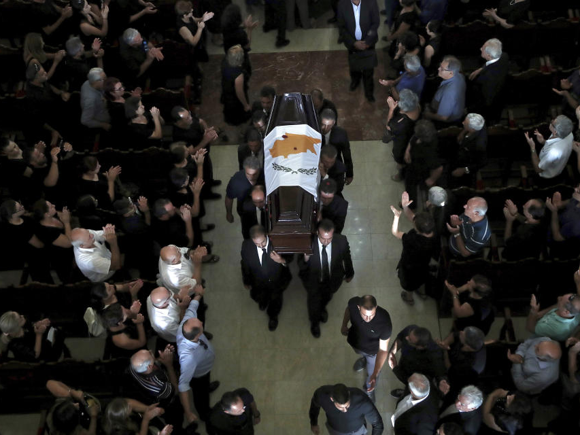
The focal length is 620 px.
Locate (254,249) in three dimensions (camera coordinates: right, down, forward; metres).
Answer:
(-0.34, 0.30, 5.88)

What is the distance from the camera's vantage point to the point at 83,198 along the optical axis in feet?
20.2

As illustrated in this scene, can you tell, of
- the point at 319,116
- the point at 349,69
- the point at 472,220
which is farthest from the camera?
the point at 349,69

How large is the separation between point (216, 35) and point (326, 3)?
1.80 meters

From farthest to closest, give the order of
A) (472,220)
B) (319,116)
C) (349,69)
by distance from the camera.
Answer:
(349,69), (319,116), (472,220)

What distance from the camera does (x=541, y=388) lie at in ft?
17.7

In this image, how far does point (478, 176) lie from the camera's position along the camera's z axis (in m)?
7.00

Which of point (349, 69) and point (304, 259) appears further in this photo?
point (349, 69)

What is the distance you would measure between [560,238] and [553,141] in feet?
3.35

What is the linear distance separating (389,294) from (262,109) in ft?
8.30

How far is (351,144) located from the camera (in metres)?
8.19

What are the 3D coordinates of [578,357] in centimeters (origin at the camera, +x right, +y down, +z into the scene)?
(248, 120, 530)

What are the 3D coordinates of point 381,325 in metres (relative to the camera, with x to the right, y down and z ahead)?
(0.81, 0.96, 5.44)

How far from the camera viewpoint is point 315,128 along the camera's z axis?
22.2 ft

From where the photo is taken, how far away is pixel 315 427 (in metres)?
5.39

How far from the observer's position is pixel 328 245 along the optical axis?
19.1ft

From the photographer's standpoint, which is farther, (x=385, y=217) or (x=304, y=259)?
(x=385, y=217)

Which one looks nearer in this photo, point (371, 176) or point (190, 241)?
point (190, 241)

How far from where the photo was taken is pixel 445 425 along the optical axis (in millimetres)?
4609

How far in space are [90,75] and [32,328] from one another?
9.52ft

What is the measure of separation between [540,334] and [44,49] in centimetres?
675

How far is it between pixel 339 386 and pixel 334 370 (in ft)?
5.47

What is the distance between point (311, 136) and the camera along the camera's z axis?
6.60 m
